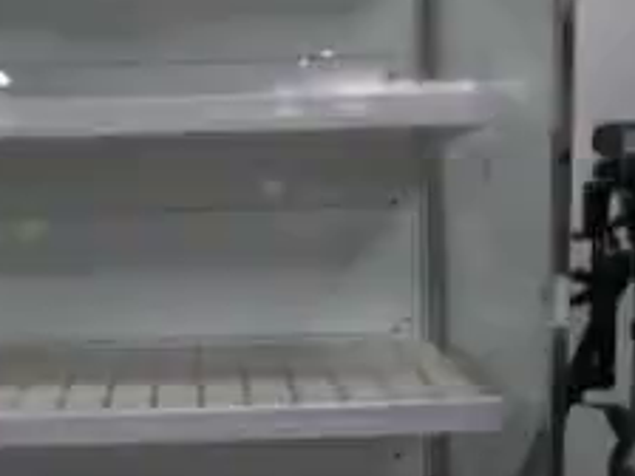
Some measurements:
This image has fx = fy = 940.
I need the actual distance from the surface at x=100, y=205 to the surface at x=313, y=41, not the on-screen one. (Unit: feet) 1.4 ft
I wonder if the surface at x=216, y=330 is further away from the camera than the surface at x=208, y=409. Yes
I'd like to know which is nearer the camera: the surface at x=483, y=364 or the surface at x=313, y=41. The surface at x=483, y=364
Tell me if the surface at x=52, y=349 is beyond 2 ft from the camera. Yes
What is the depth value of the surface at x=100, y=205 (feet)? 4.6 ft
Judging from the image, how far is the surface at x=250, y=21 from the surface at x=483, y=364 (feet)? 2.1 ft
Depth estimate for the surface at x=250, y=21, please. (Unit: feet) 4.9 ft
